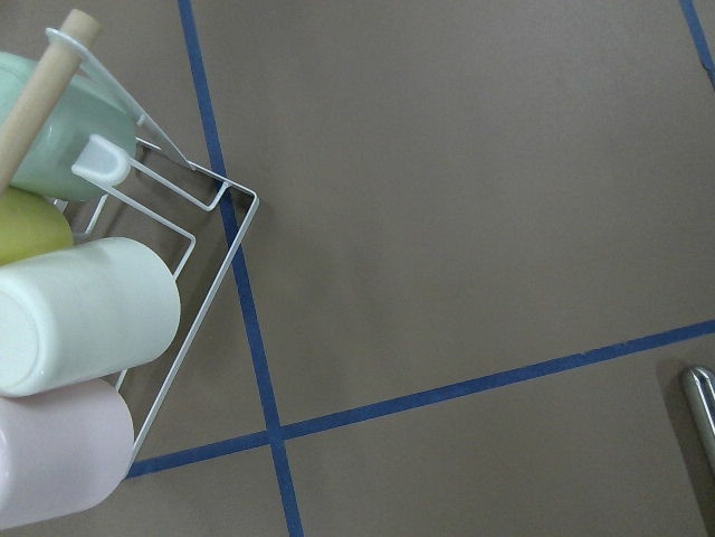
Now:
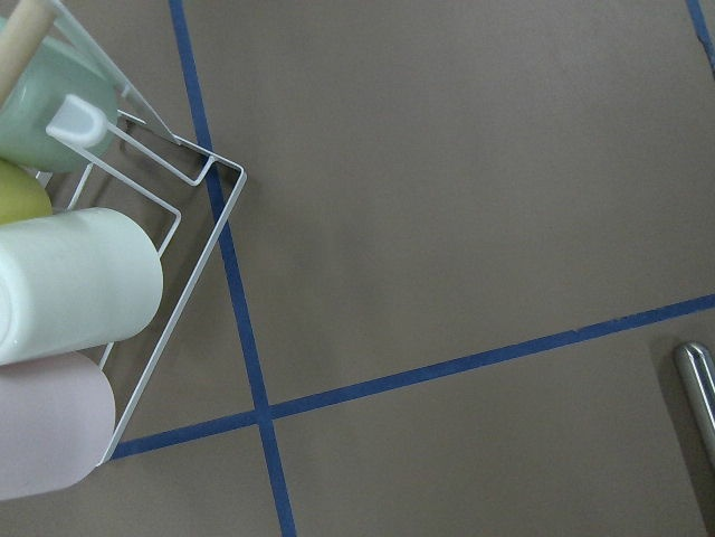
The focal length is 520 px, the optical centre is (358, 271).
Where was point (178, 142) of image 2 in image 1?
[192, 168]
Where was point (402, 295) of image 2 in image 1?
[411, 318]
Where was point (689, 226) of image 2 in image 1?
[695, 250]
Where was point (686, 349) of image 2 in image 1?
[692, 373]
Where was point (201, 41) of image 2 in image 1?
[216, 70]
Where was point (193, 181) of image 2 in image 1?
[208, 207]
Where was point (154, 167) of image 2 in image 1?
[170, 192]
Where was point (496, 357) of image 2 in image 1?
[504, 379]
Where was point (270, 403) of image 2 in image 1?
[282, 423]
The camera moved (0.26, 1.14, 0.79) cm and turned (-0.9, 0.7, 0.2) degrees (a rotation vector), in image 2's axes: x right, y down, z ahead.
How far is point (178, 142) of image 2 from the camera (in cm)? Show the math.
Same point in image 1: (192, 168)
Lens distortion: small
Corrected for the turn = (192, 168) rotated by (0.9, -0.7, -0.2) degrees = (184, 160)
Shift in y = 160 - 142 = 18 px
Pixels from centre = 160 - 271 = -111 px
Depth = (focal length * move down - pixels from centre * move ahead) / shift = (520 * 1.14 - (-111) * 0.79) / 18 = (592.8 - (-87.69)) / 18 = 680.49 / 18 = 37.8 cm
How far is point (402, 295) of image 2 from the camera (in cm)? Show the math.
Same point in image 1: (411, 318)
Lens distortion: small
Corrected for the turn = (411, 318) rotated by (0.9, -0.7, -0.2) degrees = (405, 310)
Shift in y = 310 - 295 = 15 px
Pixels from centre = 310 - 271 = 39 px
Depth = (focal length * move down - pixels from centre * move ahead) / shift = (520 * 1.14 - 39 * 0.79) / 15 = (592.8 - 30.81) / 15 = 561.99 / 15 = 37.5 cm
